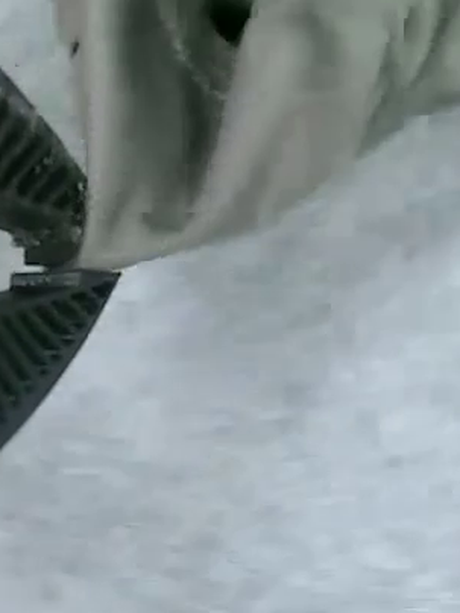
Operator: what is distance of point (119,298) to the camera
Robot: roughly 29.0 cm
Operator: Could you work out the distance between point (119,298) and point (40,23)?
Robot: roughly 11.4 cm
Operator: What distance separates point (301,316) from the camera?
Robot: roughly 28.0 cm
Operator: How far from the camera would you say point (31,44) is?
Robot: roughly 27.1 cm
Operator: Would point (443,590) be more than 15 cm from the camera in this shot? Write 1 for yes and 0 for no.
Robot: 1
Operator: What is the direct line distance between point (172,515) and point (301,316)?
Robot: roughly 11.0 cm
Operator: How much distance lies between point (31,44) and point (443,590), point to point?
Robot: roughly 28.2 cm
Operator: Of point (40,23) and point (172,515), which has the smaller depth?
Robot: point (40,23)
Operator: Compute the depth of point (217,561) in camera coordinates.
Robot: roughly 31.3 cm
